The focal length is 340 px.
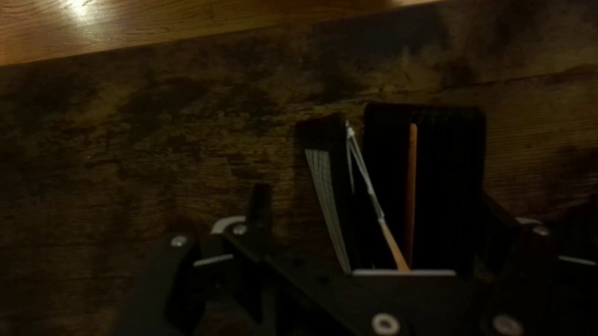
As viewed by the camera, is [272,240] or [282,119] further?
[282,119]

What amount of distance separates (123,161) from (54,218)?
0.072 meters

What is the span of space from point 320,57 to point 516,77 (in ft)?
0.389

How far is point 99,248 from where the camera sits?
0.252 m

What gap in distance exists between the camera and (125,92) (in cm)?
22.8

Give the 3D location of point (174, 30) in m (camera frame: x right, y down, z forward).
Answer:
(-0.358, -0.394, 0.974)

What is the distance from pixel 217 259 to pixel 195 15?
3.288ft

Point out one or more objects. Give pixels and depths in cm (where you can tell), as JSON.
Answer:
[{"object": "table", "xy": [140, 163], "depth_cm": 23.6}, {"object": "wallet", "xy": [441, 186]}]

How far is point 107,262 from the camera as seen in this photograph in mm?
254

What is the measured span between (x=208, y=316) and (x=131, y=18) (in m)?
0.996

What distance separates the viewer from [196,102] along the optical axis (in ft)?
0.739

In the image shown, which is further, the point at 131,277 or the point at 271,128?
the point at 131,277

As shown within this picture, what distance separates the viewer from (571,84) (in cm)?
20.3

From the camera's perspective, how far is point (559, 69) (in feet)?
0.664

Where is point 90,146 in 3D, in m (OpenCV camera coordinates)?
(-0.146, -0.015, 0.237)

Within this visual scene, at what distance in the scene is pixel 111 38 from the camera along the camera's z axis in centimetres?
99.6

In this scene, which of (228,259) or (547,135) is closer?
(228,259)

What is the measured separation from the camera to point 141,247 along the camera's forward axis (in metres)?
0.249
